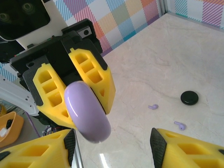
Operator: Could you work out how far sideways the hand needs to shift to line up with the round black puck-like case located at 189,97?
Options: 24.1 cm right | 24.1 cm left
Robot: 24.1 cm right
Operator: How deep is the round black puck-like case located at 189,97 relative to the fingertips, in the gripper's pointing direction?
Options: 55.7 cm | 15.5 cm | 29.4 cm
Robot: 29.4 cm
